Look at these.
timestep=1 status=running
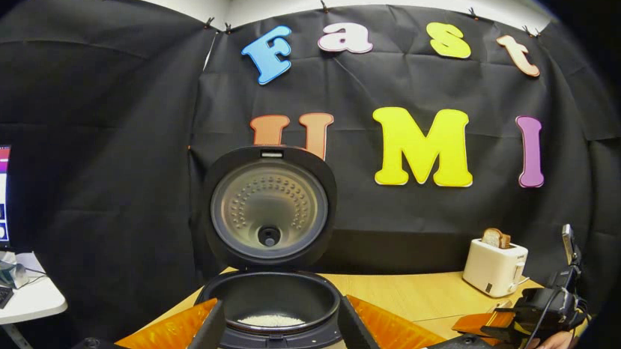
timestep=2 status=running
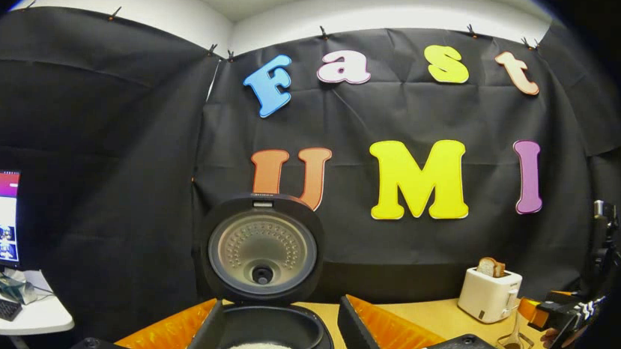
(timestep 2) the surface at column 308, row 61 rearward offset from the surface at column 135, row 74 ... 11.0 in
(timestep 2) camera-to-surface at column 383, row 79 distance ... 33.5 in
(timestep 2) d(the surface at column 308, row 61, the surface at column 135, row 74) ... 30.2 in
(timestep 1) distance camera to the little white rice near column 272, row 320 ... 13.6 in
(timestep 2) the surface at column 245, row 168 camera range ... 36.8 in
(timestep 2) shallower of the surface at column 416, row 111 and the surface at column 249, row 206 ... the surface at column 249, row 206
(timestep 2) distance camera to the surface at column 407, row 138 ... 30.4 in
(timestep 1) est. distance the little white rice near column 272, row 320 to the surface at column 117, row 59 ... 42.9 in
